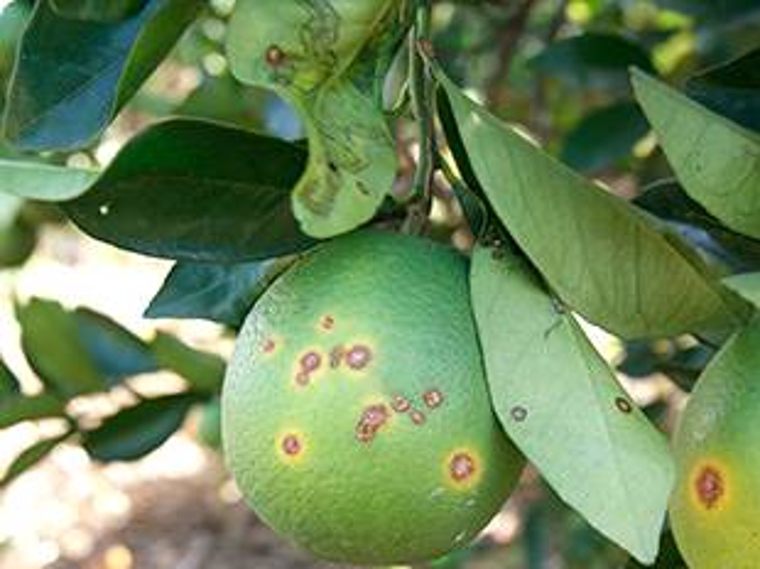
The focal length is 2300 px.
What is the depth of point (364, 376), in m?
0.527
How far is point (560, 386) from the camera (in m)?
0.532
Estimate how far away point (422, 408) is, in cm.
52.8
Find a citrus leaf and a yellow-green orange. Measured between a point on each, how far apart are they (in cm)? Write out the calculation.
Citrus leaf: at (570, 405), depth ~ 53.0 cm
Yellow-green orange: at (366, 405), depth ~ 52.6 cm
Difference in the image plane ~ 4.7 cm
Depth difference = 53.0 - 52.6 = 0.4 cm
Straight-line distance = sqrt(difference in the image plane**2 + depth difference**2) = sqrt(4.7**2 + 0.4**2) = 4.7 cm
